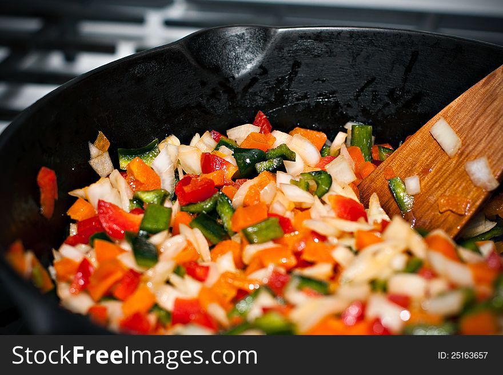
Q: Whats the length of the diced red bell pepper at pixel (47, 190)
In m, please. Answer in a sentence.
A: The true length of the diced red bell pepper at pixel (47, 190), not its pixel size, is 0.017 meters.
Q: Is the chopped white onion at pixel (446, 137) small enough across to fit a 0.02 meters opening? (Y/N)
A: Y
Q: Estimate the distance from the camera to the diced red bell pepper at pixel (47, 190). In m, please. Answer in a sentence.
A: The diced red bell pepper at pixel (47, 190) sits 0.247 meters from the camera.
